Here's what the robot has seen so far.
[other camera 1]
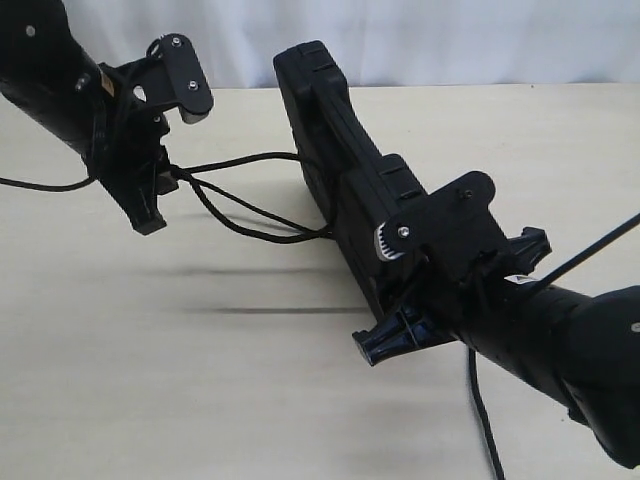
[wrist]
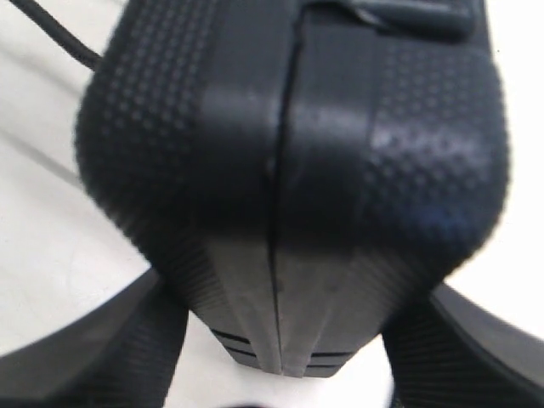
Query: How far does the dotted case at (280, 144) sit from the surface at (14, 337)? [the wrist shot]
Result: 224 mm
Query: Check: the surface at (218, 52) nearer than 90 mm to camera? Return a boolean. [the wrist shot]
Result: true
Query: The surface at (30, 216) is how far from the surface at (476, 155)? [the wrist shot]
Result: 254 mm
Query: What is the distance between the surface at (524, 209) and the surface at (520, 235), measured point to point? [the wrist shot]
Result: 24 mm
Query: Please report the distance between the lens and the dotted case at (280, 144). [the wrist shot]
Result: 53 mm
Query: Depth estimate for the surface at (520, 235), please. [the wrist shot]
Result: 303 mm
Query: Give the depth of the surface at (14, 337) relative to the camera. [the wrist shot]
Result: 214 mm
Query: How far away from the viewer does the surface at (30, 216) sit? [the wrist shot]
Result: 245 mm
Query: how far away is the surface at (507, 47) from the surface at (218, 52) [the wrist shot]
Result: 442 mm
